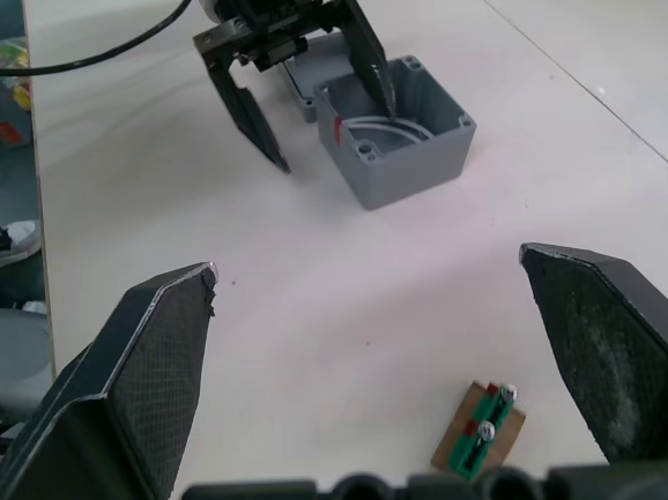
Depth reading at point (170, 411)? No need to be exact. Estimated at 76 millimetres.
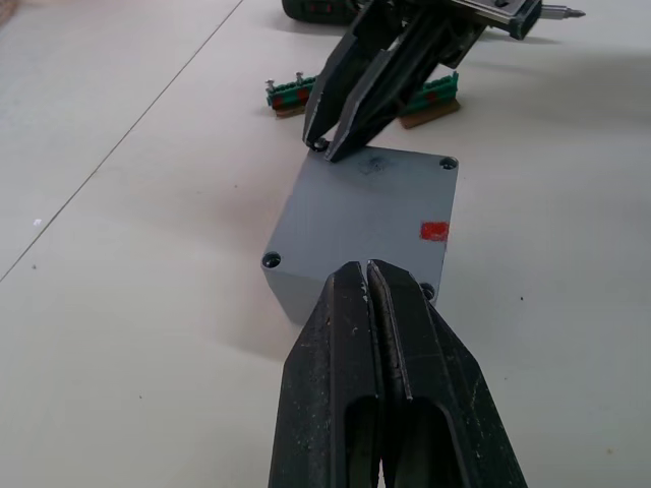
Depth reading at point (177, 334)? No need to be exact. Estimated at 206 millimetres.
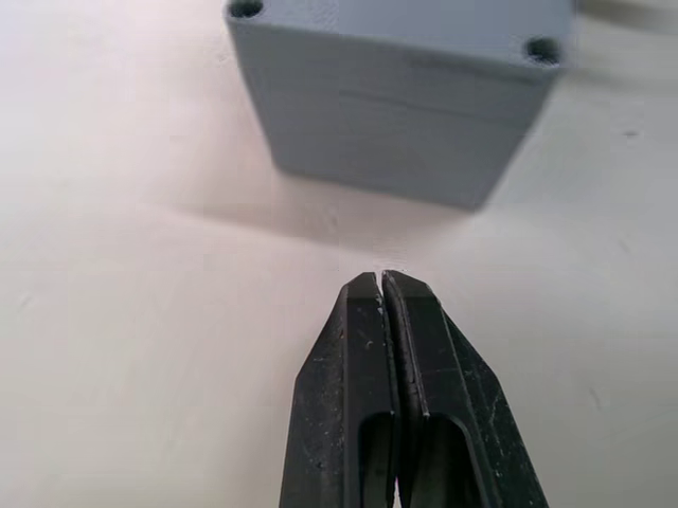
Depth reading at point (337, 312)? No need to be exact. Estimated at 77 millimetres.
